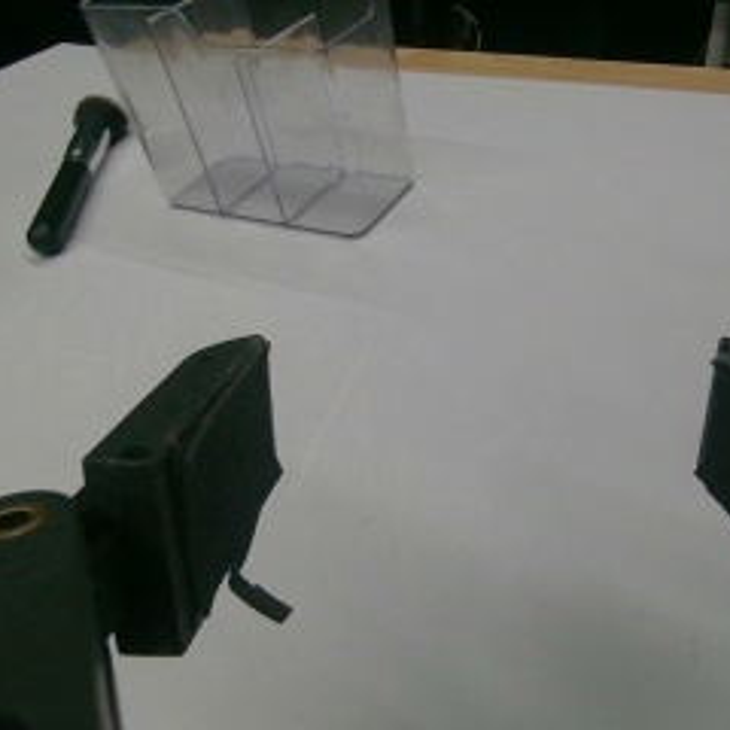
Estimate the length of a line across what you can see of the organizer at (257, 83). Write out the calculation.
Actual span ~ 13.1 cm
Edge pixels: (132, 118), (403, 118)
Apparent span = 403 - 132 = 271 px
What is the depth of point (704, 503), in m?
0.19
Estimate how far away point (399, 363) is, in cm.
24.4
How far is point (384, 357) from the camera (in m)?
0.25
